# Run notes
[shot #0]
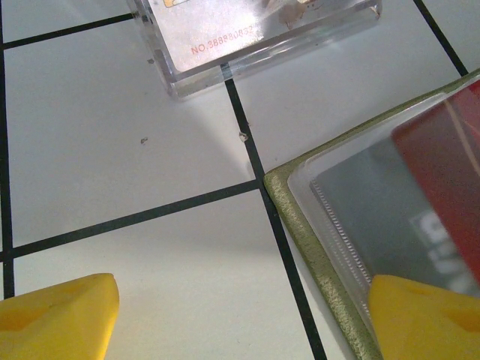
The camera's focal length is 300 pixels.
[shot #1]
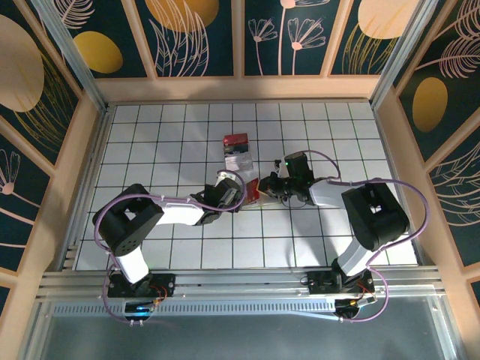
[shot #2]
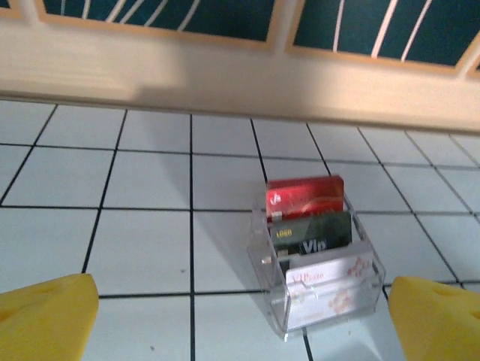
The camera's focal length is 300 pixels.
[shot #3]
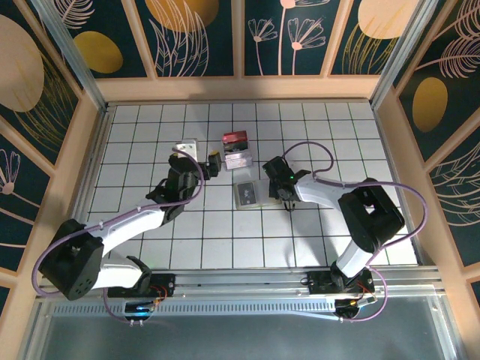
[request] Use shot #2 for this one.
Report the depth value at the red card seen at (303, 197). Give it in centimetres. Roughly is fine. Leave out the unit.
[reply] 29
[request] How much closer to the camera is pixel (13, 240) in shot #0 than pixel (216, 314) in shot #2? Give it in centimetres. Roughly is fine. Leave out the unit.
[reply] 15
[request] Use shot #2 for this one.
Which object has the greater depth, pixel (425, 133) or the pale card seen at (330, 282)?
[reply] pixel (425, 133)
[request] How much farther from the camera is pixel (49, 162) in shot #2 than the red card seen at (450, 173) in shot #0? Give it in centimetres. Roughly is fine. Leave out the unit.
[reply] 26
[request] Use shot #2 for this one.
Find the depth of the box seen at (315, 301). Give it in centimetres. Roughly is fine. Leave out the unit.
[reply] 25
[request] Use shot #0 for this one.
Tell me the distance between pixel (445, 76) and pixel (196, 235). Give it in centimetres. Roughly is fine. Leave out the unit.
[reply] 13
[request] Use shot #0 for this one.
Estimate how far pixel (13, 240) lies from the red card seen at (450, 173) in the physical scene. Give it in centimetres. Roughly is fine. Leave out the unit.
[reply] 16
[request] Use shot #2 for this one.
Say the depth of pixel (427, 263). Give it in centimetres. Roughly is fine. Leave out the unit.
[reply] 34
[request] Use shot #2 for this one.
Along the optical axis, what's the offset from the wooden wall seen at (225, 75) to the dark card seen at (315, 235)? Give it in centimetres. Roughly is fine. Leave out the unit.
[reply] -20
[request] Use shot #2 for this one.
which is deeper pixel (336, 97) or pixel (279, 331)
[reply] pixel (336, 97)
